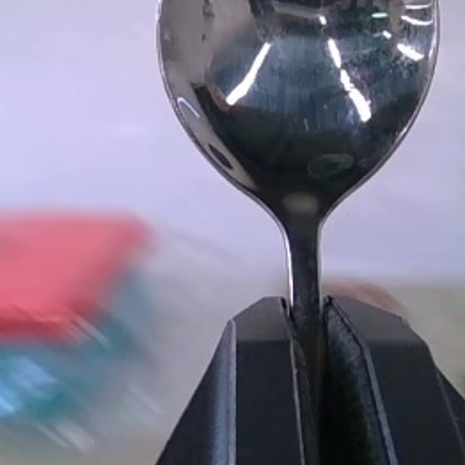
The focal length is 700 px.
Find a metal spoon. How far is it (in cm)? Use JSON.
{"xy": [299, 16], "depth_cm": 10.6}
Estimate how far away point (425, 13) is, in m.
0.108
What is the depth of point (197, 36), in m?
0.108
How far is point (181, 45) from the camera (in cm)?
10.9
